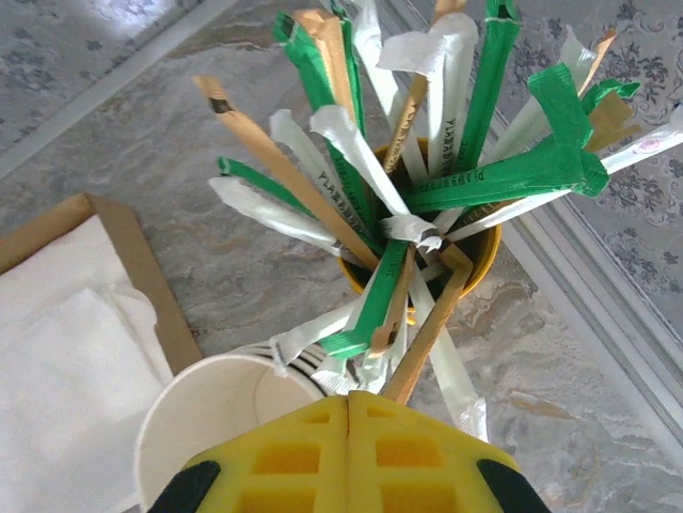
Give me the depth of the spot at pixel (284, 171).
0.164 metres.
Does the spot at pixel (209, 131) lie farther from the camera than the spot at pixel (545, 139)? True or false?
True.
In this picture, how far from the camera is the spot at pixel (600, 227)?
0.361 metres.
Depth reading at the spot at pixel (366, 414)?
0.080 metres.
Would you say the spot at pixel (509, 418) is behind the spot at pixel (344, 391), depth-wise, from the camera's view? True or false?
True.
